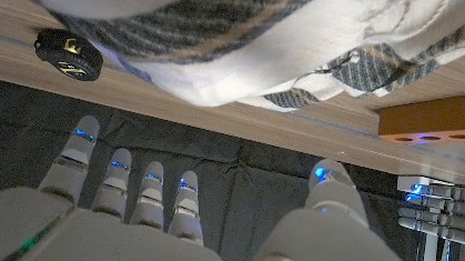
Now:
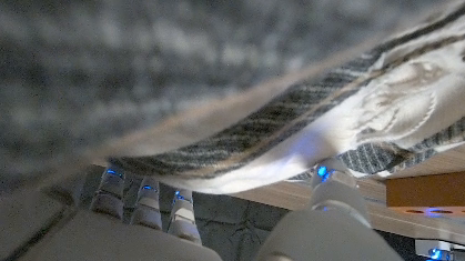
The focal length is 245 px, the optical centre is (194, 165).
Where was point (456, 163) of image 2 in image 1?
[453, 86]
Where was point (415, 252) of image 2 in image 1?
[397, 188]
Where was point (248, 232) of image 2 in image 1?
[240, 170]
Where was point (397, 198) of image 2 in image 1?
[389, 127]
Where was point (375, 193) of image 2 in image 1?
[368, 126]
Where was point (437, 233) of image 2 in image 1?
[419, 169]
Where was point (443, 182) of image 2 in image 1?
[436, 108]
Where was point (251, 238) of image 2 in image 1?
[243, 176]
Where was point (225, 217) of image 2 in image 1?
[219, 155]
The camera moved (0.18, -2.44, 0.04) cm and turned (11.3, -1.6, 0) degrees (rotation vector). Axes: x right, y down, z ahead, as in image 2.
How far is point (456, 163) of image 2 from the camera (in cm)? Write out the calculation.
Same point in image 1: (453, 86)
Lens distortion: small, but non-square pixels can throw off triangulation
Depth ≈ 27.2 cm
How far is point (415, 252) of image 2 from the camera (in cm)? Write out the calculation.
Same point in image 1: (397, 188)
Lens distortion: small, but non-square pixels can throw off triangulation
Depth ≈ 82.0 cm
